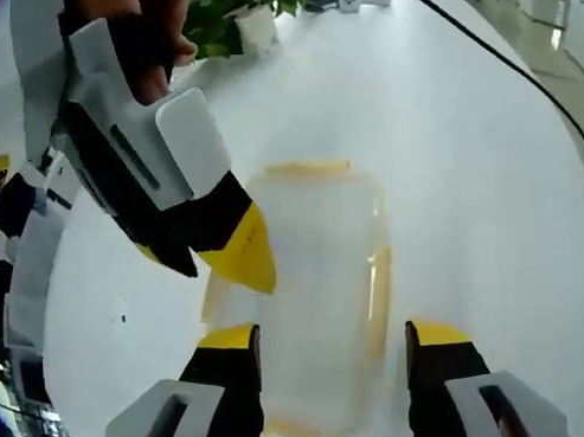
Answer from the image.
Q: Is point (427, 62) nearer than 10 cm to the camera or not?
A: no
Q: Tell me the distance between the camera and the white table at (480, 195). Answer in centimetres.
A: Roughly 18.2 cm from the viewpoint.
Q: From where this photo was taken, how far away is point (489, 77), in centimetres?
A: 23.0 cm or so.
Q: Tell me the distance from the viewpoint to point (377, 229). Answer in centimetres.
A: Estimated at 21.1 cm.
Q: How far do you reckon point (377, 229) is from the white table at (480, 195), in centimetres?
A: Just about 10.4 cm.
